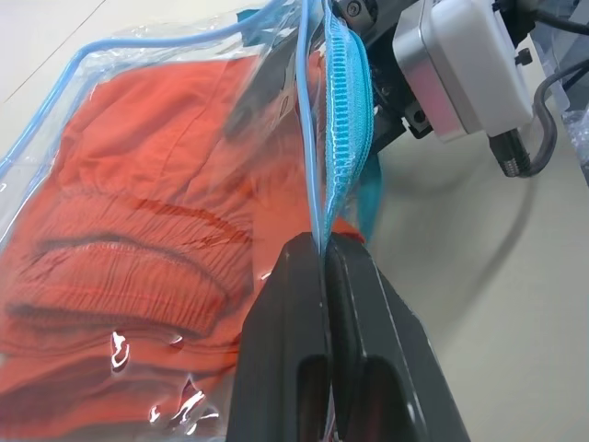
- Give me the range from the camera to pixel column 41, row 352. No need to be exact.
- That's 153 millimeters.
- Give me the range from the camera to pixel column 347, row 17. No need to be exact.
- That's 138 millimeters.
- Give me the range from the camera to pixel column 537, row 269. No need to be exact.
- That's 179 millimeters.
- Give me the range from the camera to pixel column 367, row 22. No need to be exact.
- That's 136 millimeters.
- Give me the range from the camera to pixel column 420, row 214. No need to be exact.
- That's 200 millimeters.
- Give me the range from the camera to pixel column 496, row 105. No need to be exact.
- That's 115 millimeters.
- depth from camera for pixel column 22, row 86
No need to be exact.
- It's 307 millimeters away.
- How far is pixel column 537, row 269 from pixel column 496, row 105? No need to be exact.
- Estimated: 105 millimeters.
